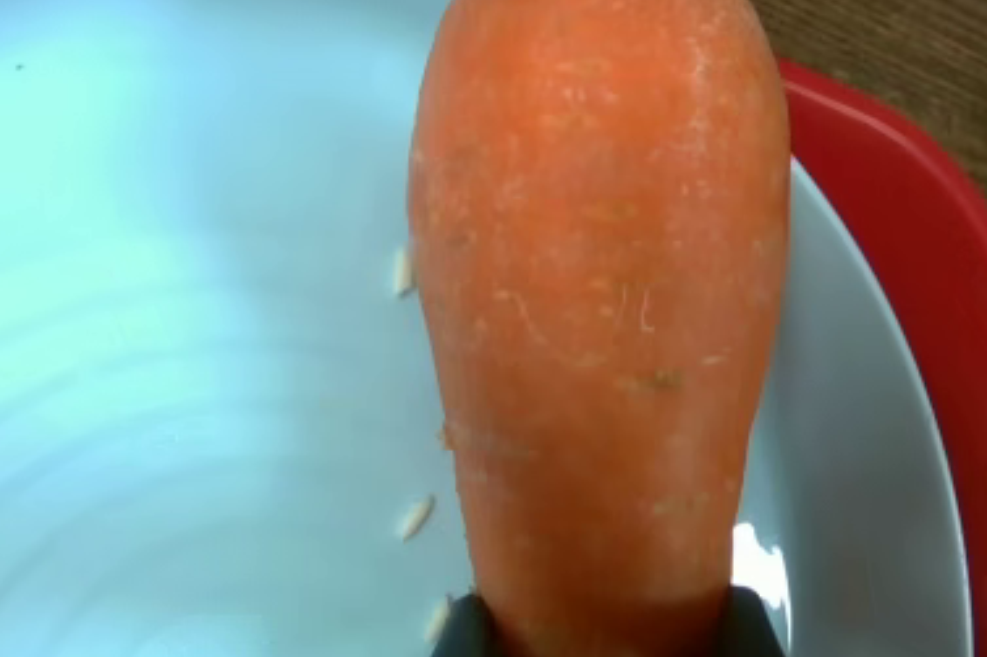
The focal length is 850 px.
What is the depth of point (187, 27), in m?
0.10
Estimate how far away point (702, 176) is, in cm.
7.1
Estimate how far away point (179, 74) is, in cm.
9.6
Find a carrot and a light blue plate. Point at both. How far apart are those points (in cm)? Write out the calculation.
Carrot: pixel (598, 155), depth ≈ 6.8 cm
Light blue plate: pixel (108, 456), depth ≈ 9.2 cm
Difference across the image ≈ 6.1 cm
Depth difference = 9.2 − 6.8 = 2.4 cm
Total distance = √(difference across the image² + depth difference²) = √(6.1² + 2.4²) = 6.6 cm
